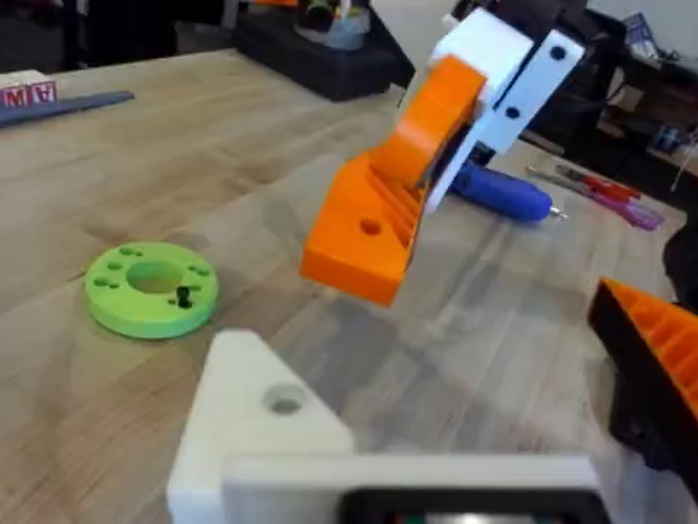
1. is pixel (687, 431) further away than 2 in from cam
yes
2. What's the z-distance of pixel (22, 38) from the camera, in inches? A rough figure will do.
113 in
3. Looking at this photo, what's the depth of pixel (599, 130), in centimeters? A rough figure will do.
172 cm
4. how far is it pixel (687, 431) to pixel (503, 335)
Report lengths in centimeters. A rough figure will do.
36 cm
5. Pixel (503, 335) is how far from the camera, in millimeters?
463 mm
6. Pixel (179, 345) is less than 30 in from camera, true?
yes
